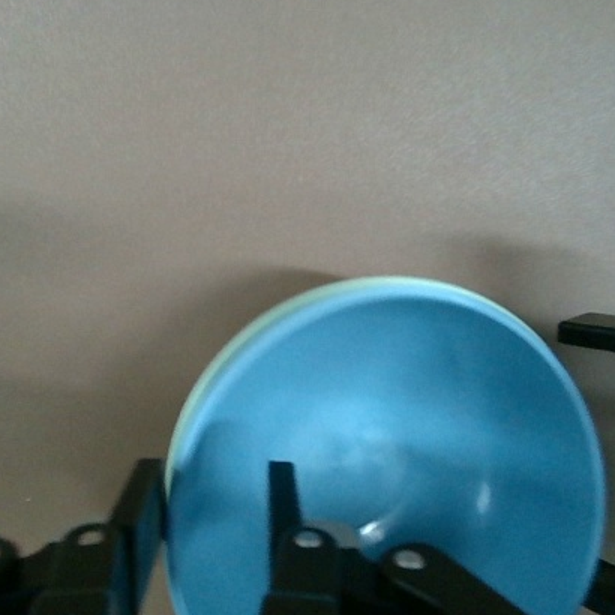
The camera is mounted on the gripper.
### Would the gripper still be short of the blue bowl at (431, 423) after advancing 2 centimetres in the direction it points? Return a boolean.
True

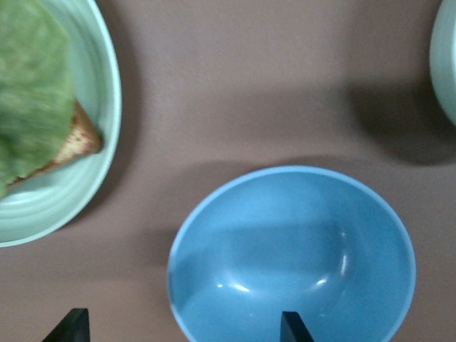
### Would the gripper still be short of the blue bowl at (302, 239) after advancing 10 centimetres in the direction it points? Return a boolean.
False

